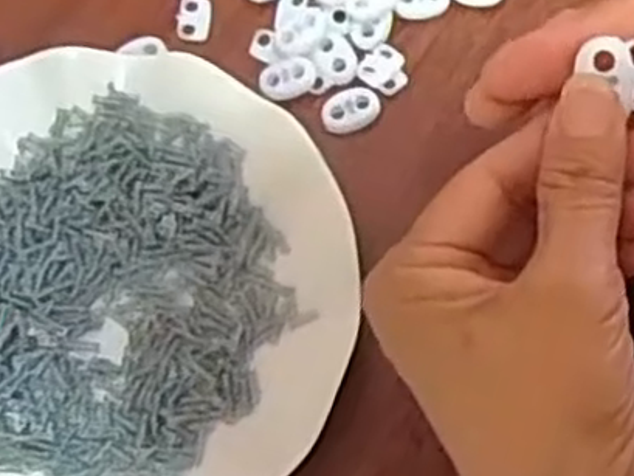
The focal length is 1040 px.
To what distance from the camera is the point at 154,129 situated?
39.5 cm

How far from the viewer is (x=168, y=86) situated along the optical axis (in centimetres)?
39.5

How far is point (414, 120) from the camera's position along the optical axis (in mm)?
398

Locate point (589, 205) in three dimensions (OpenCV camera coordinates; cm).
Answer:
(6.6, -0.8, 24.9)

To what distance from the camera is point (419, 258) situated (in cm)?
26.5

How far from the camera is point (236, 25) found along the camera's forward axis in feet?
1.384

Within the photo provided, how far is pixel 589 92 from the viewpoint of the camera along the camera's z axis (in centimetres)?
25.8

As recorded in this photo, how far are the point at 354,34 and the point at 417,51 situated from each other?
0.084ft

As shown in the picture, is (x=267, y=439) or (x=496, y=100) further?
(x=267, y=439)

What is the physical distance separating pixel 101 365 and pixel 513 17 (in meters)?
0.205

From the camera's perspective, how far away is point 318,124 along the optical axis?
404 mm

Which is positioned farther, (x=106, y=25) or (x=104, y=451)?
(x=106, y=25)

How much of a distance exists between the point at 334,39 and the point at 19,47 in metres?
0.130

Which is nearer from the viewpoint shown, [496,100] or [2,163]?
[496,100]

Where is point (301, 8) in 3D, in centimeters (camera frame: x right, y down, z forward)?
(-0.6, -8.9, 40.9)

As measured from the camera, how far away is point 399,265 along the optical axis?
0.266m

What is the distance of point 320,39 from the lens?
0.408 meters

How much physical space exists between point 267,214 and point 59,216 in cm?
7.7

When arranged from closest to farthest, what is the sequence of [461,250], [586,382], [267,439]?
[586,382] → [461,250] → [267,439]

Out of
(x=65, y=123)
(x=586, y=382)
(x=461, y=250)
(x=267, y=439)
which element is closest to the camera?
(x=586, y=382)

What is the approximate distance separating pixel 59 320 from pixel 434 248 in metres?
0.172

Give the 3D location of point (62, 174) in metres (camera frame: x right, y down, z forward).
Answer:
(-0.093, -0.023, 0.396)

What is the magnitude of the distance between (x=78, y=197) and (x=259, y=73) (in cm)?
8.4
